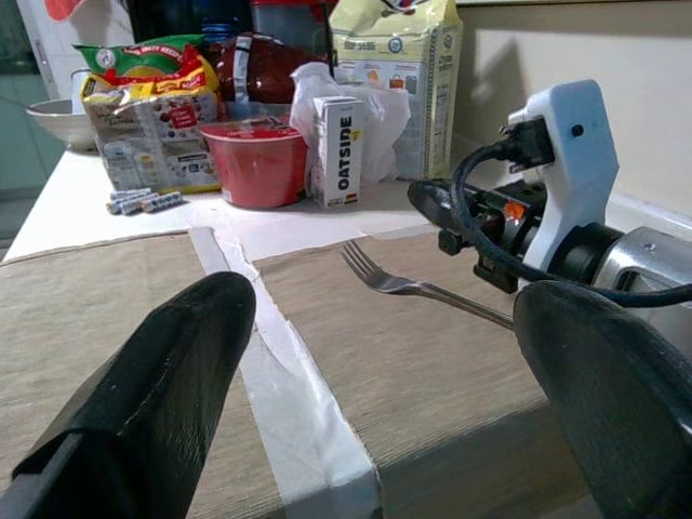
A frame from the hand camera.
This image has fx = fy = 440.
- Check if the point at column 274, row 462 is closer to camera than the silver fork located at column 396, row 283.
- yes
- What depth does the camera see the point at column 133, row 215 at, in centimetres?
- 48.3 centimetres
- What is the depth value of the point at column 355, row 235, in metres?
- 0.440 metres
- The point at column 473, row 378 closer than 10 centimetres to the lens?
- no
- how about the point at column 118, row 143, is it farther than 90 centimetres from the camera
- no
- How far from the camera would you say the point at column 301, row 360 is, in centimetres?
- 27.8 centimetres
